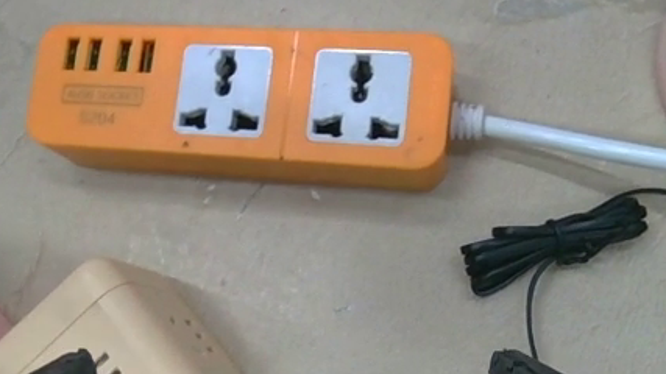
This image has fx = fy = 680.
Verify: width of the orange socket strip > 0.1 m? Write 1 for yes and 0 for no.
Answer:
0
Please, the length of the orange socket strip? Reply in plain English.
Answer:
I make the orange socket strip about 0.157 m.
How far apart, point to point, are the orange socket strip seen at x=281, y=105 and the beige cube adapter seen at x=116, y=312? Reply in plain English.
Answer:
Looks like 0.091 m.
